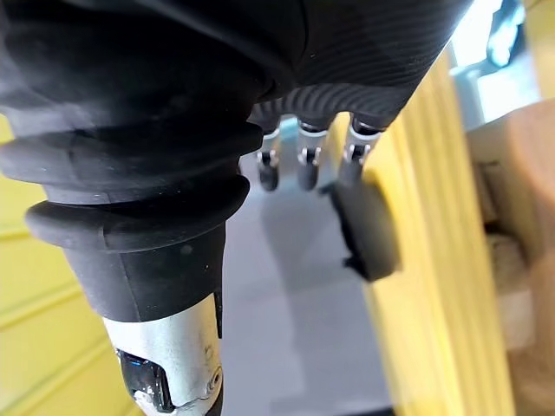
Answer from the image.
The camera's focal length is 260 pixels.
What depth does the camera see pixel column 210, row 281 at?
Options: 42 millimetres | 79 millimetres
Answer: 79 millimetres
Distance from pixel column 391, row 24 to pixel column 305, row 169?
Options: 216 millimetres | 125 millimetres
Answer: 125 millimetres
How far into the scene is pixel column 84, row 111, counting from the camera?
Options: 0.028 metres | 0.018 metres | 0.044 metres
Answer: 0.044 metres
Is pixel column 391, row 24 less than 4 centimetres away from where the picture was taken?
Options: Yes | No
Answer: No
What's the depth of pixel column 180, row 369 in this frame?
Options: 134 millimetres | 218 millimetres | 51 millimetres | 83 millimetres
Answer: 83 millimetres
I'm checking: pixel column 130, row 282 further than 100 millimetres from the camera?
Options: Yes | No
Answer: No
